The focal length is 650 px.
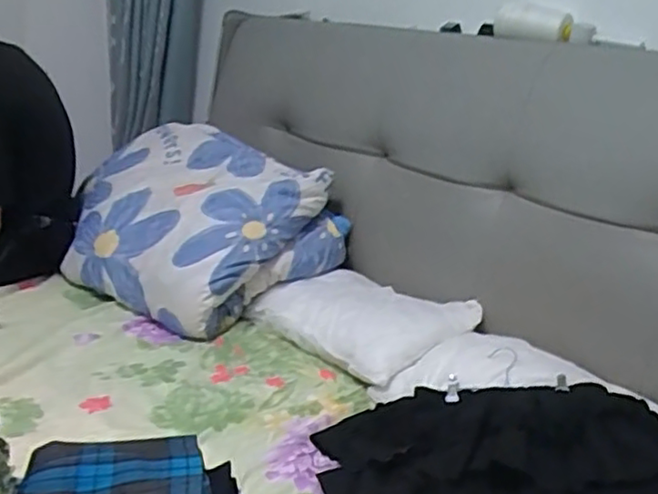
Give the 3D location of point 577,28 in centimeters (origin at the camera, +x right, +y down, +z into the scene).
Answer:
(49.1, -43.1, 125.0)

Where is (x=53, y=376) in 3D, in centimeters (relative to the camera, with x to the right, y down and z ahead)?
(-46.9, 22.2, 116.5)

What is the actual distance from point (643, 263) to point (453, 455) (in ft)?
1.58

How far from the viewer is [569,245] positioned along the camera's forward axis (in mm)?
1165

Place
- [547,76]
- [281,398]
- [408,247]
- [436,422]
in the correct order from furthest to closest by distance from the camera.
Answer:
1. [408,247]
2. [547,76]
3. [281,398]
4. [436,422]

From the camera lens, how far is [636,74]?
114.8cm

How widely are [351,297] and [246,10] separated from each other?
94.2 centimetres

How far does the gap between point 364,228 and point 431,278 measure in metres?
0.20

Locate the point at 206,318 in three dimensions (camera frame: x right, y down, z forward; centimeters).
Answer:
(-24.0, 14.1, 131.5)

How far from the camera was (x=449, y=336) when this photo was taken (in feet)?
3.96

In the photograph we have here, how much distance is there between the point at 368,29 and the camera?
63.79 inches

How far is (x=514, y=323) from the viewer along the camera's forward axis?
4.129ft

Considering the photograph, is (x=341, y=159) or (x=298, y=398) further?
(x=341, y=159)

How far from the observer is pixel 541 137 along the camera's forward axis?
124.4cm

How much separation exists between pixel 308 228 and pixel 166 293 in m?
0.32

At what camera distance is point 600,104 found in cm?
118.7

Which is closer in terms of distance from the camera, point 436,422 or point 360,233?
point 436,422

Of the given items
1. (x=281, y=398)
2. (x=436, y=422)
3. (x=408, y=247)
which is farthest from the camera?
(x=408, y=247)

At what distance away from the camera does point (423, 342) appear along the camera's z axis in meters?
1.20

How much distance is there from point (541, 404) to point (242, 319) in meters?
0.67

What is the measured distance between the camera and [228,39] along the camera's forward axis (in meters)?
1.86

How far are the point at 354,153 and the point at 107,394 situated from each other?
2.526ft

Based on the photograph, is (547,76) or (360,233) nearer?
(547,76)
